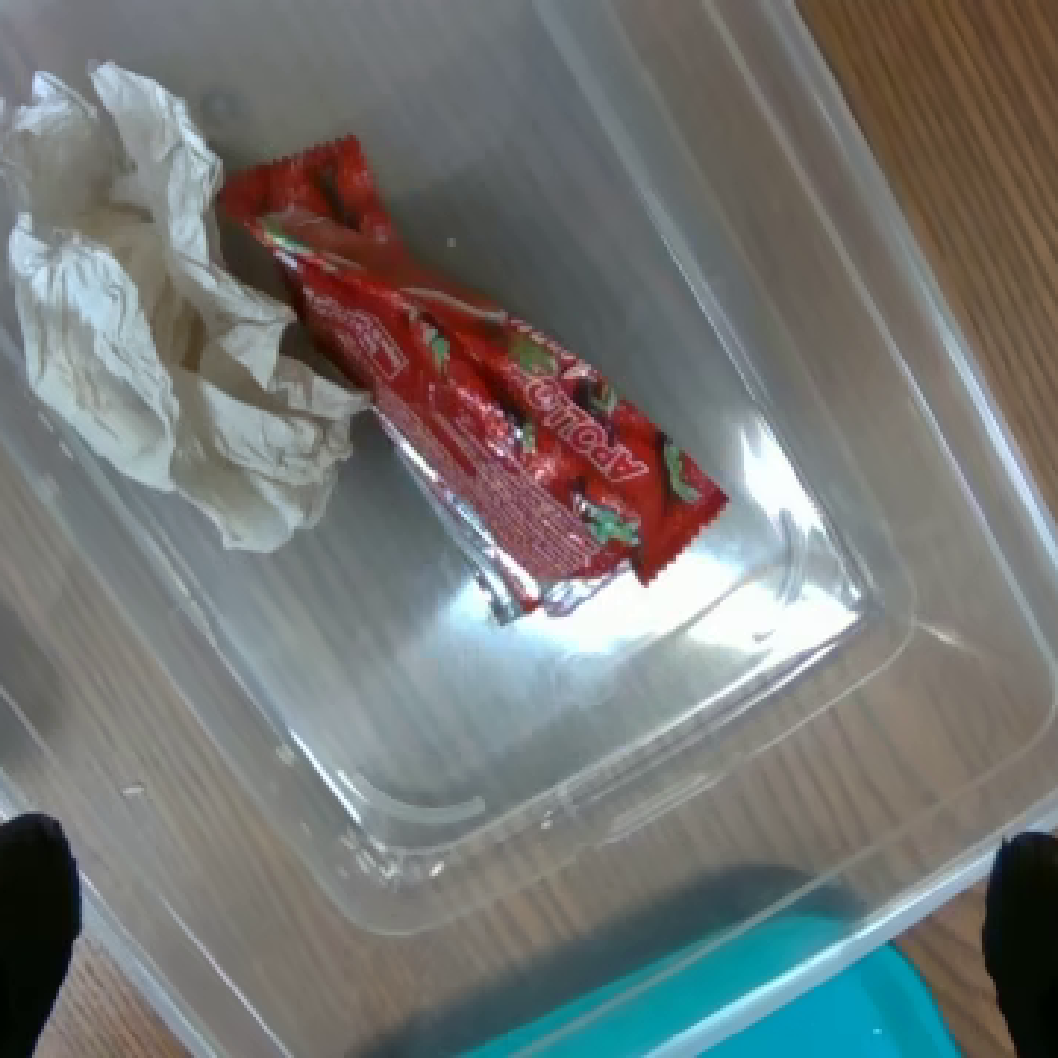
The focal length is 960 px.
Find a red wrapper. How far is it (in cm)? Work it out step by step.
Location: (574, 498)
Edge pixels: (237, 178), (627, 569)
Size in the image = sqrt((627 - 237)**2 + (569 - 178)**2) = 552 px
Physical size ~ 13.0 cm
Depth = focal length * physical size / size in the image = 960 * 13.0 / 552 = 22.6 cm
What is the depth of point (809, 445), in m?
0.272
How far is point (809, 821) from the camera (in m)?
0.293
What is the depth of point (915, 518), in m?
0.277
